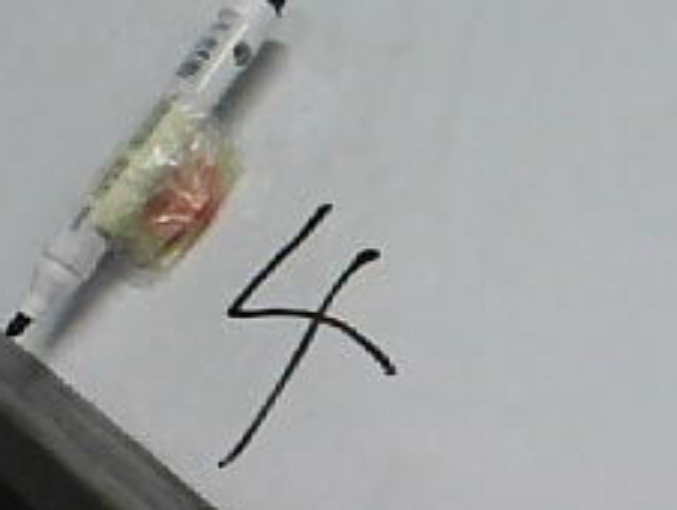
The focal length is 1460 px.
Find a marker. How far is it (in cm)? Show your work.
Pixel: (157, 190)
Edge pixels: (124, 145), (213, 211)
Size in the image = √((213 − 124)² + (211 − 145)²) = 111 px
Physical size ≈ 3.3 cm
Distance from the camera = focal length × physical size / size in the image = 1460 × 3.3 / 111 = 43.4 cm
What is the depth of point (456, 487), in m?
0.36
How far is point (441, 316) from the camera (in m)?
0.38
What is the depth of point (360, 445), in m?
0.37
